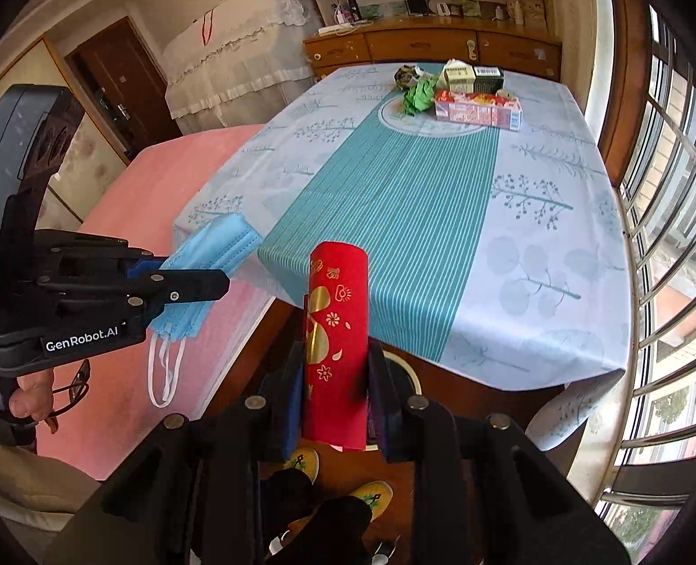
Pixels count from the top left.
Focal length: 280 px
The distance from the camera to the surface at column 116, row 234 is 32 inches.
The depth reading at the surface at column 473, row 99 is 12 inches.
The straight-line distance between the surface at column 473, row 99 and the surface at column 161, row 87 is 141 inches.
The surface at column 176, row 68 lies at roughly 54 inches from the camera.
